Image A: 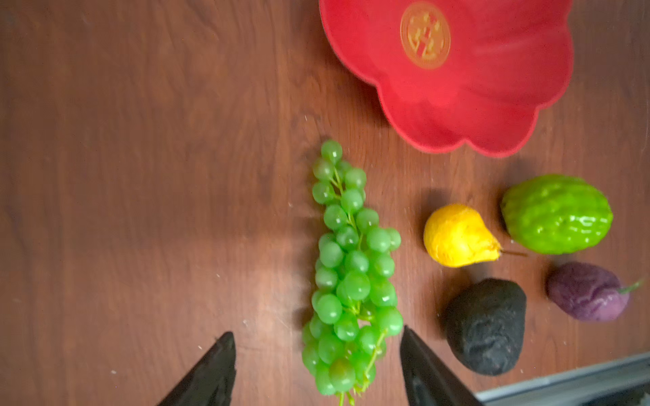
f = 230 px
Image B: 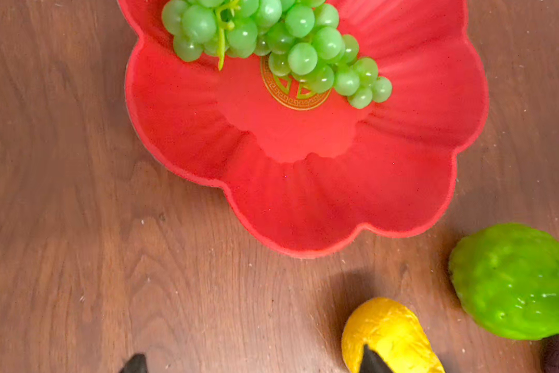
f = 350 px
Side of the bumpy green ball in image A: right.
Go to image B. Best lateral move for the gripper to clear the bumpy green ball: left.
